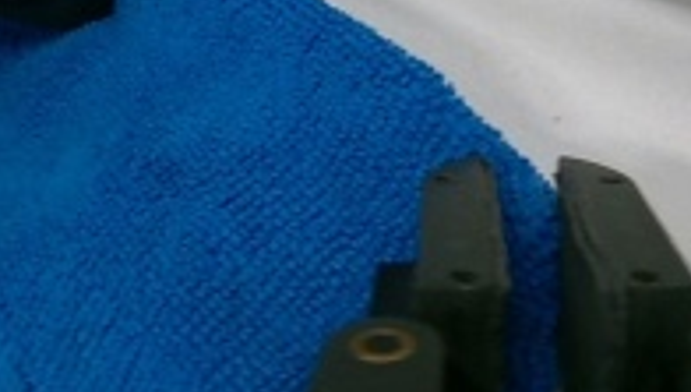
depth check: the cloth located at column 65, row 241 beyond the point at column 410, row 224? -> yep
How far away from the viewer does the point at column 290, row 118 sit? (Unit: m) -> 0.118 meters
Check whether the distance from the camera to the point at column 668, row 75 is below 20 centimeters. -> yep
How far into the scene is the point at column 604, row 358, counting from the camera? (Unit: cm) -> 7.3 centimeters
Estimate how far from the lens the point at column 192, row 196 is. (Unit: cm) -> 12.0 centimeters
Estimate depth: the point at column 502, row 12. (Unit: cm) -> 13.5 centimeters
